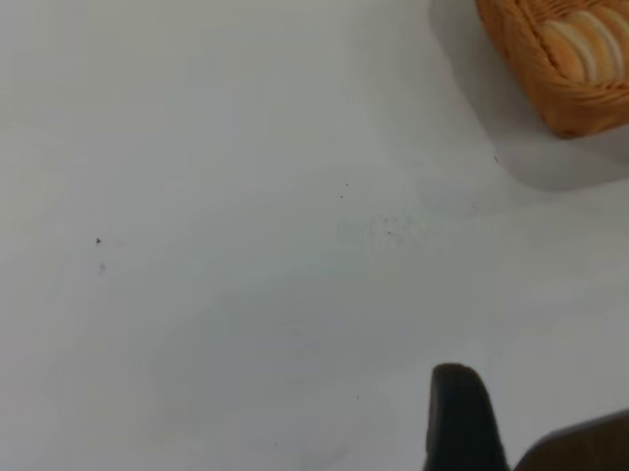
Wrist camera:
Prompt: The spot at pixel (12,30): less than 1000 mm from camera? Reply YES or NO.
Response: YES

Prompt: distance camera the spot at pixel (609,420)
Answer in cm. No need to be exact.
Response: The spot at pixel (609,420) sits about 41 cm away.

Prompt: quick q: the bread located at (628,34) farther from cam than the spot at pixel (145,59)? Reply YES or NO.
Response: NO

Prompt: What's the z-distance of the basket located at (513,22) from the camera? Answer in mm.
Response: It's 453 mm away.

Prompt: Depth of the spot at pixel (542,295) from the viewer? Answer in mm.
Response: Roughly 451 mm.

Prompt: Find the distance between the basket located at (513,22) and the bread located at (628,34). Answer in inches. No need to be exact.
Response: approx 3 in

